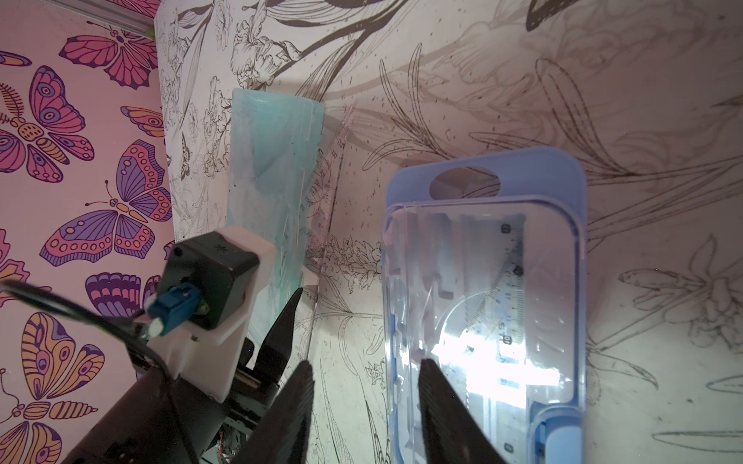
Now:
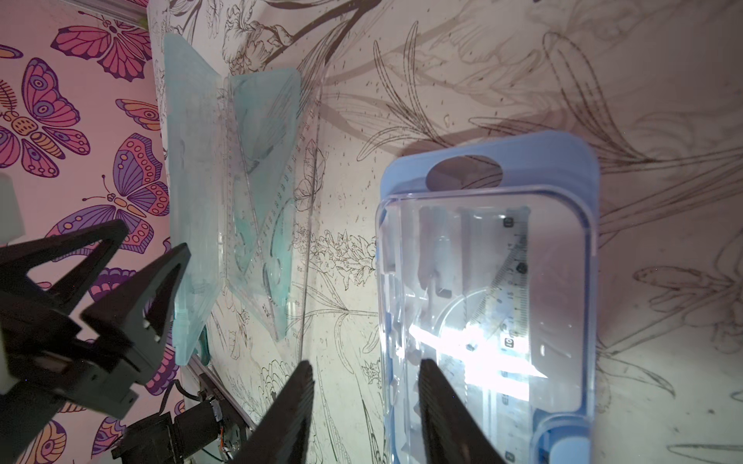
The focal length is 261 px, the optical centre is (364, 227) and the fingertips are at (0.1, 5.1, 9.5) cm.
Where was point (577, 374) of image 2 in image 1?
[570, 368]
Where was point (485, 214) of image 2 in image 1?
[484, 221]
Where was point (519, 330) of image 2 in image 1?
[516, 328]
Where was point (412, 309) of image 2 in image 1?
[415, 310]
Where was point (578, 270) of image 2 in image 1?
[569, 272]
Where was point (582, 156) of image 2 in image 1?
[572, 169]
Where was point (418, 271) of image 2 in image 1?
[422, 274]
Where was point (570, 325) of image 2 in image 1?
[562, 322]
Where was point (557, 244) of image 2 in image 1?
[550, 248]
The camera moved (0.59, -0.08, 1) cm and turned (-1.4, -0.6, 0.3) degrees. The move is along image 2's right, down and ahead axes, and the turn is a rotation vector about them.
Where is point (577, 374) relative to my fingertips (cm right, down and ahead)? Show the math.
Same point in image 1: (570, 368)
Lens distortion: small
Without the rotation = (570, 368) rotated by (1.4, 0.6, -0.3) degrees = (573, 360)
Parallax in y = 360 - 374 = -14 px
Pixels from centre = 360 - 227 = 133 px
Depth = (focal length · move down - pixels from centre · move ahead) / parallax = (261 · (-0.08) - 133 · 1) / (-14) = (-20.88 - 133) / (-14) = -153.88 / (-14) = 11.0 cm
Right of the camera ≈ 9.0 cm
Down from the camera ≈ 5.8 cm
From the fingertips = (right, down, depth) - fingertips = (9.0, 5.8, 11.0) - (0.1, 5.1, 9.5) = (8.9, 0.7, 1.5) cm
Between the fingers? no
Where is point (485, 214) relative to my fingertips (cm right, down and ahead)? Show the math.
Same point in image 1: (484, 221)
Lens distortion: small
Without the rotation = (484, 221) rotated by (1.4, 0.6, -0.3) degrees = (487, 214)
Parallax in x = 487 - 485 = 2 px, too small to triangulate
Estimated depth ≈ 12.0 cm
Right of the camera = (x - centre x) · depth / focal length = (485 - 364) · 12.0 / 261 = 5.6 cm
Down from the camera = (y - centre y) · depth / focal length = (214 - 227) · 12.0 / 261 = -0.6 cm
From the fingertips = (right, down, depth) - fingertips = (5.6, -0.6, 12.0) - (0.1, 5.1, 9.5) = (5.5, -5.7, 2.5) cm
Between the fingers? no
